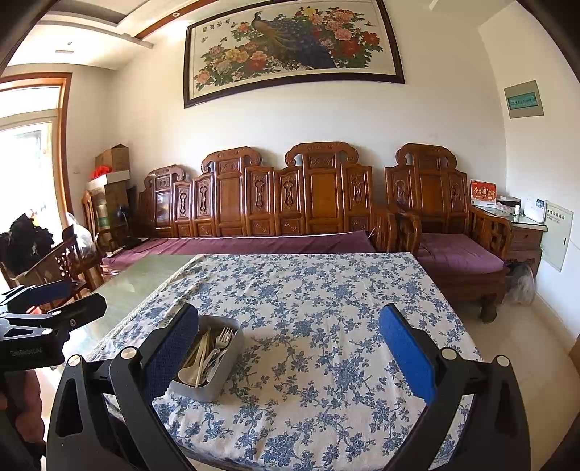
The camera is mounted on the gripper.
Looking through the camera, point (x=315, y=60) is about 1.25m away.
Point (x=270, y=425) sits 0.28m from the camera.
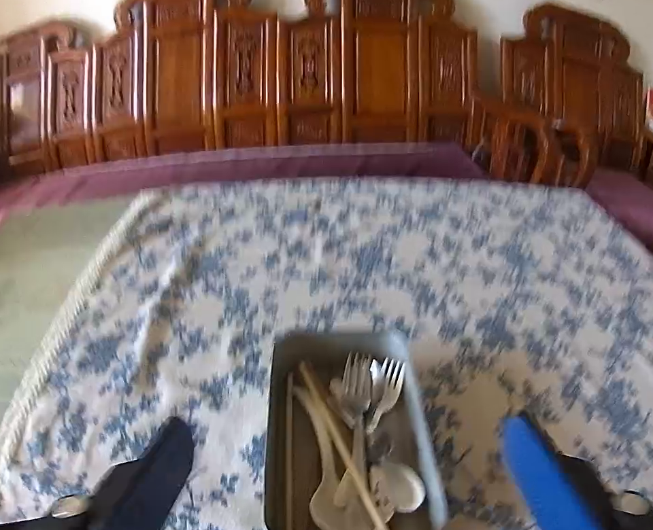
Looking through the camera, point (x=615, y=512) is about 0.06m away.
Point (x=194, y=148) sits 1.41m from the camera.
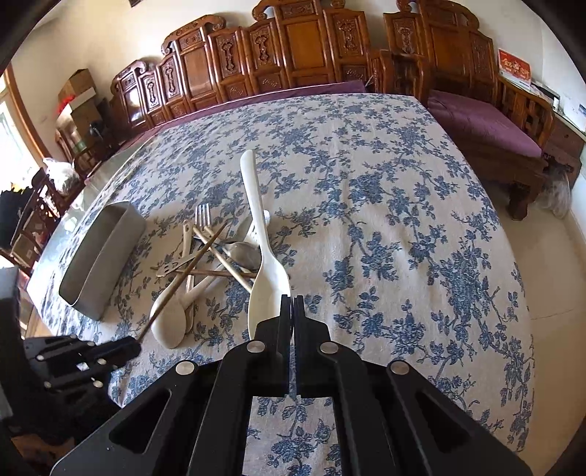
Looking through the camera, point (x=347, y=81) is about 0.96m away.
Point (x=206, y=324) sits 0.21m from the camera.
